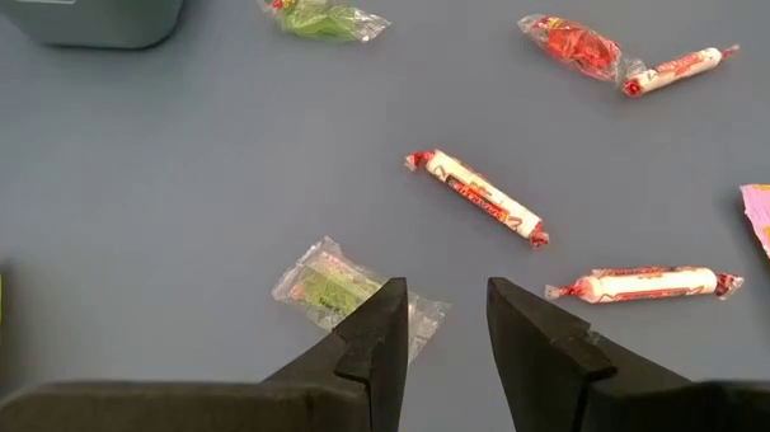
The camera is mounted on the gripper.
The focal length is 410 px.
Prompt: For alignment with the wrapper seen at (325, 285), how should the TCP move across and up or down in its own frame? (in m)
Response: 0.047 m left; 0.028 m down.

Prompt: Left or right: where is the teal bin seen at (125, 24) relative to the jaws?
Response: Left.

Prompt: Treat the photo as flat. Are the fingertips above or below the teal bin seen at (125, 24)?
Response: Below.

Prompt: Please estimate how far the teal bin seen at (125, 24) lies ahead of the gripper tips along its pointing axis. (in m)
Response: Around 0.152 m.

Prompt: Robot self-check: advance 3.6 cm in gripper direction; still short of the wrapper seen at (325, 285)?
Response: Yes.

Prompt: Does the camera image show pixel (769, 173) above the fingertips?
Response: Yes.

